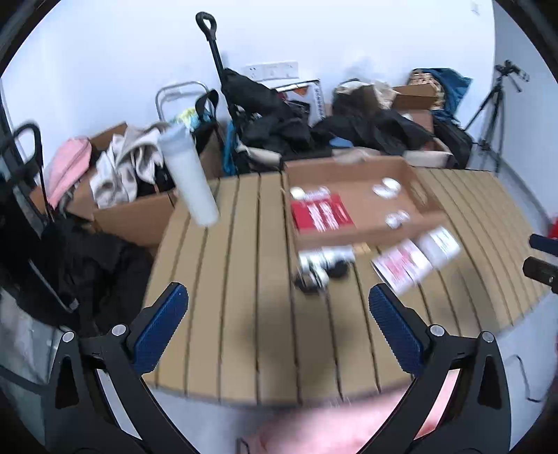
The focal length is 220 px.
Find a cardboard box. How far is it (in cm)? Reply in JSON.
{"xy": [353, 182], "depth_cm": 51.2}
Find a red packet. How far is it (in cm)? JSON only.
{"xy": [324, 213], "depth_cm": 40.9}
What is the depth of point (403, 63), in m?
0.690
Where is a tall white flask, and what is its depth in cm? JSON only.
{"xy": [177, 145], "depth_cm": 31.8}
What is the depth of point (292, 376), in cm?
25.3
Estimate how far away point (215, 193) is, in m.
0.544
